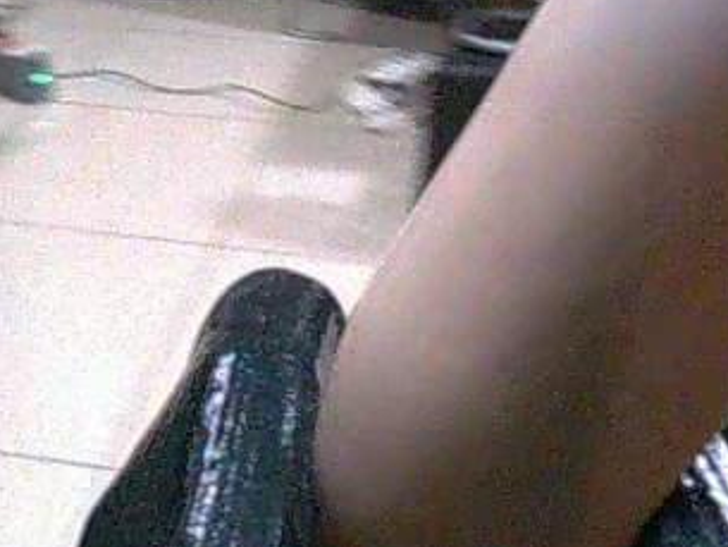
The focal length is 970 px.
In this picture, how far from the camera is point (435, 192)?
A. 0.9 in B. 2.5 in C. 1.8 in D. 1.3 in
B. 2.5 in
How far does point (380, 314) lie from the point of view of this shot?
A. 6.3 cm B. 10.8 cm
A. 6.3 cm
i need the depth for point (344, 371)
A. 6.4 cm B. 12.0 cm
A. 6.4 cm
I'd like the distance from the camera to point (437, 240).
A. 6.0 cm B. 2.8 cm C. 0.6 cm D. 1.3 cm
A. 6.0 cm
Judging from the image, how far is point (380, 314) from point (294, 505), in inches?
0.5 in
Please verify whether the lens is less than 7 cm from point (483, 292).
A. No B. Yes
B. Yes
